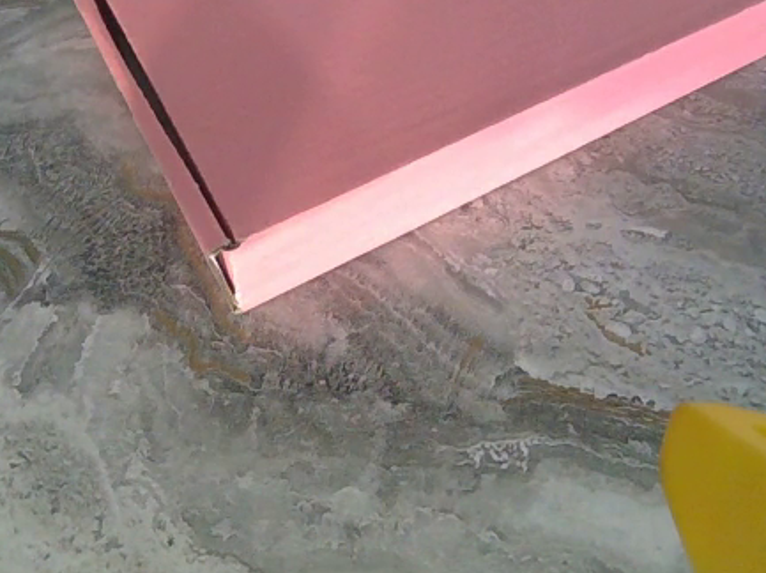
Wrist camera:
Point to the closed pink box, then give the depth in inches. (432, 11), 7 inches
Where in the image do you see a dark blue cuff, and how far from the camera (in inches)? Dark blue cuff not visible.
